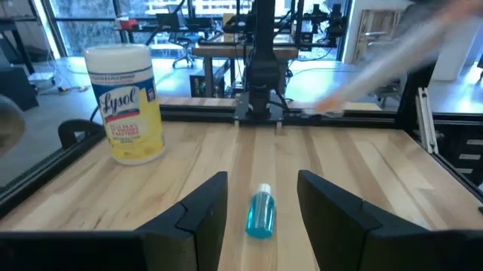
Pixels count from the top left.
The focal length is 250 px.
Estimate the small teal tube located at (x=260, y=221)'s real width, not how big it looks in the image. In centimetres, please. -> 3.5 cm
What's the depth of the small teal tube located at (x=260, y=221) in this frame (centimetres)? -> 32.4 cm
